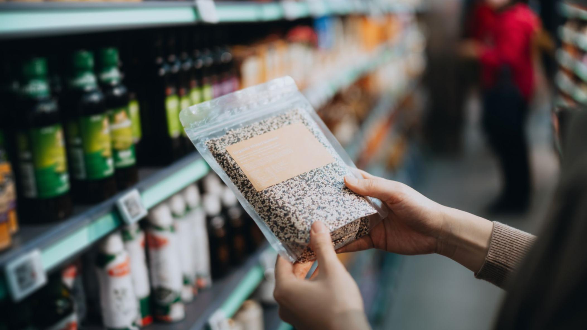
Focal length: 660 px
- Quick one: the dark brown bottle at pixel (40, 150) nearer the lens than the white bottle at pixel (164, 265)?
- yes
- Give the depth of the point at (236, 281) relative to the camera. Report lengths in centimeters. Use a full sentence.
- Looking through the camera, the point at (236, 281) is about 159.4 centimeters away.
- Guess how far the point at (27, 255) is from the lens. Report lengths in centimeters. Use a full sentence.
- Measured from the camera, the point at (27, 255) is 94.7 centimeters away.
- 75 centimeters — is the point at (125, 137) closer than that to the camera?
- no
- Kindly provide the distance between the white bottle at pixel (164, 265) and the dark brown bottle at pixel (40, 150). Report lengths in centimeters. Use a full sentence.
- distance from the white bottle at pixel (164, 265) to the dark brown bottle at pixel (40, 150) is roughly 43.6 centimeters
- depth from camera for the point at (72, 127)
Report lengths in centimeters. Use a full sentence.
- From the lens, the point at (72, 127) is about 114.2 centimeters away.
